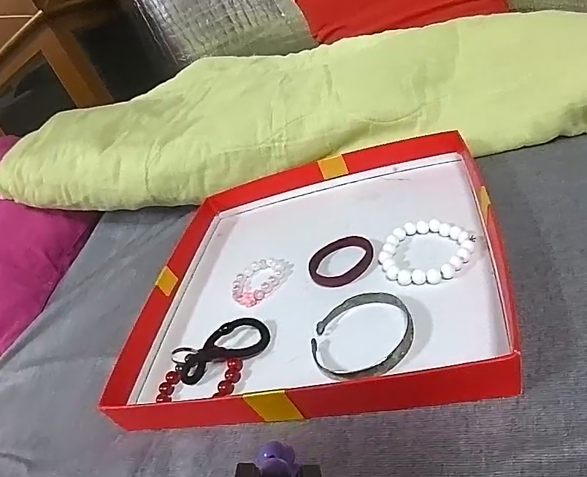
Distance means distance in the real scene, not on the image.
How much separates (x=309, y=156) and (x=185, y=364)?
25.4 cm

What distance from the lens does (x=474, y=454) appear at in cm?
17.4

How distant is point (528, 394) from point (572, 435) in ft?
0.103

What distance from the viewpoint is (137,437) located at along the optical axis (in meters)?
0.267

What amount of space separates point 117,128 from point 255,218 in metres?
0.252

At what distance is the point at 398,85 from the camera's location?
0.443 meters

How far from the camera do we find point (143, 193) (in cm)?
50.0

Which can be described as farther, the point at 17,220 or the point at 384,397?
the point at 17,220

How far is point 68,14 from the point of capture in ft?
2.838

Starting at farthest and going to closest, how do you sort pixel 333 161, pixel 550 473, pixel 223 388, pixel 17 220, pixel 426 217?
1. pixel 17 220
2. pixel 333 161
3. pixel 426 217
4. pixel 223 388
5. pixel 550 473

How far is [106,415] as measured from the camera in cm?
27.3

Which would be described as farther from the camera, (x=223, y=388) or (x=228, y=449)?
(x=223, y=388)

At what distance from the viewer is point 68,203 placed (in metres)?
0.538

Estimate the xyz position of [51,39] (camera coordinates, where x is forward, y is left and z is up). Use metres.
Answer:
(0.840, 0.517, 0.488)

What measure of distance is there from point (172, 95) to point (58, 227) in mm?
274

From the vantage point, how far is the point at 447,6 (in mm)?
737

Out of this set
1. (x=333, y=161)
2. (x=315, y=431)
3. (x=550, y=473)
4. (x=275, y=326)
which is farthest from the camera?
(x=333, y=161)

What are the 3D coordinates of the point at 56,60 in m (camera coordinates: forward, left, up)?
(0.874, 0.517, 0.444)

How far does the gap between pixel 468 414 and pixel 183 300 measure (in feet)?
0.868

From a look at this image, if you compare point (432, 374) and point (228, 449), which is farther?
point (228, 449)

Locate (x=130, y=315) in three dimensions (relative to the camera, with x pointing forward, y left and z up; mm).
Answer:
(403, 155, -68)

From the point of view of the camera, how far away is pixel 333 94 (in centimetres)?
45.4

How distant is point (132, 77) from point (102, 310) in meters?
0.804
